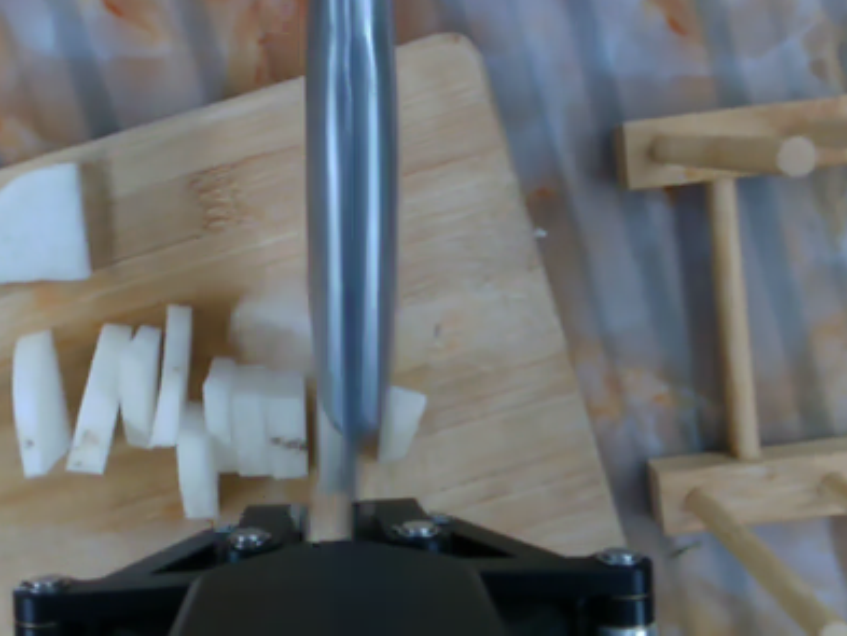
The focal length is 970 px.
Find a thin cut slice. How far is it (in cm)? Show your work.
Location: (24, 246)
Endpoints: (19, 175), (25, 281)
Apparent size = sqrt((25 - 19)^2 + (281 - 175)^2) = 106 px
True size: about 3.3 cm
Depth = focal length * true size / apparent size = 970 * 3.3 / 106 = 30.2 cm
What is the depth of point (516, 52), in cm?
31.8
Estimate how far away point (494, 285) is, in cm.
30.8
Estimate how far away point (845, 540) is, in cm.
33.4
